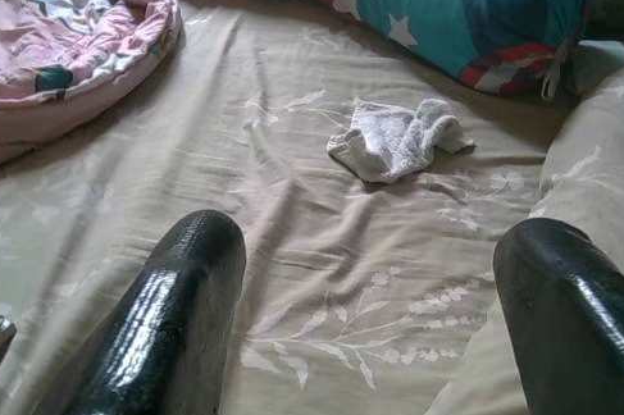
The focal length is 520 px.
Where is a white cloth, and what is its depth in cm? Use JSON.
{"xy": [395, 140], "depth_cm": 66.1}
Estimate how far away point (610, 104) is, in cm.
58.9
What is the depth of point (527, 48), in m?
0.68
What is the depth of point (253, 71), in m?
0.79
